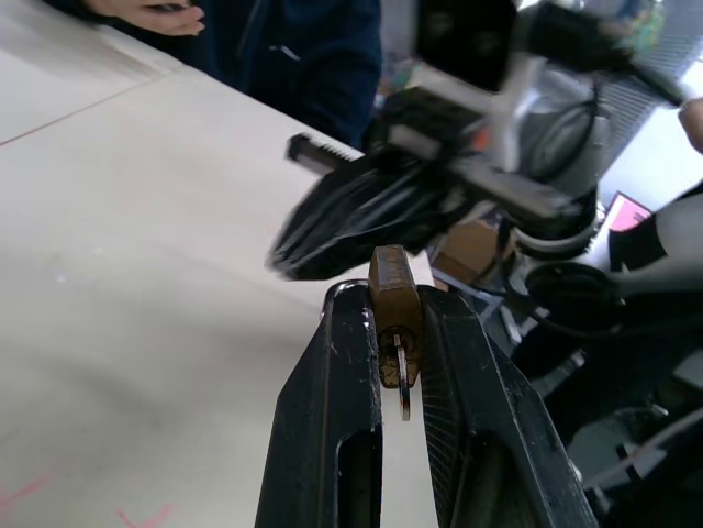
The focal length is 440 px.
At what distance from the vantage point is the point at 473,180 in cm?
15.8

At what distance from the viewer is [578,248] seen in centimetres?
31.1

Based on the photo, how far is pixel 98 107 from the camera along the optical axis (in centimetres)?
42.7

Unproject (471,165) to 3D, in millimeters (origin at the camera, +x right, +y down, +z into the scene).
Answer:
(44, -38, 159)

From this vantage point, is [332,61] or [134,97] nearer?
[134,97]

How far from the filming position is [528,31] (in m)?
0.14

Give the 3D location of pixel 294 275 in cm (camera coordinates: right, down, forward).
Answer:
(-1.5, 0.2, 11.6)

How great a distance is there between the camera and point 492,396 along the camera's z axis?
6.2 centimetres

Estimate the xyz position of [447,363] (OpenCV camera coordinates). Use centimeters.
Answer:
(1.5, 1.5, 6.8)

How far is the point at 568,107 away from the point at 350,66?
2.082 ft

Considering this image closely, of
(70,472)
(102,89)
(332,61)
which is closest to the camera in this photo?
(70,472)

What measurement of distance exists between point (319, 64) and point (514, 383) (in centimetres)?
82.0

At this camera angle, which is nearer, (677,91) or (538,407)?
(538,407)

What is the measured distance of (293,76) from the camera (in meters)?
0.79

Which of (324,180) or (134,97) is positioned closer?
(324,180)

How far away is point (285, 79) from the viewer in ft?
2.59

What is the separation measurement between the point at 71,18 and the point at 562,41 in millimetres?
691

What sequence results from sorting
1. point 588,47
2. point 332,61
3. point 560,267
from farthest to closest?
point 332,61 > point 560,267 > point 588,47

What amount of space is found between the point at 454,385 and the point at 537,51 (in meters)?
0.13

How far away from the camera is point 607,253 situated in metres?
0.32

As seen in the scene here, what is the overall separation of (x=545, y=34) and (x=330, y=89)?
2.338 ft

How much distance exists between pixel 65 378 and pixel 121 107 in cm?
35.1

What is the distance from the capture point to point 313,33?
76.6 cm
